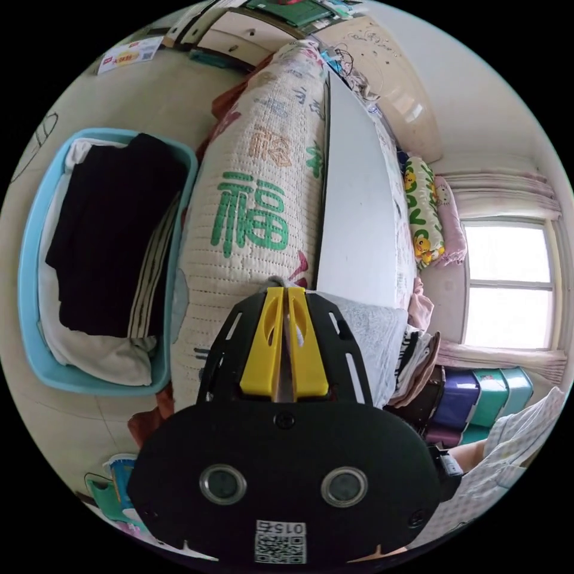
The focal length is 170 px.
- Say which is nearer to the lens: the spot at (159, 253) or the spot at (369, 236).
- The spot at (159, 253)
- What's the depth to the spot at (159, 176)? Answer in centimeters.
- 23.6 centimetres
- Which is at a greater distance from the camera, the spot at (295, 185) or the spot at (212, 301)?
- The spot at (295, 185)
- How far is the spot at (191, 357) from me, looking through this camera? Answer in centimeters.
- 15.7 centimetres
- Let me know the depth of the spot at (194, 385). Answer in centimeters.
- 15.5 centimetres
- Measure how far the spot at (369, 236) and the spot at (159, 253) are from each other. Answer in centimeters.
- 47.9 centimetres
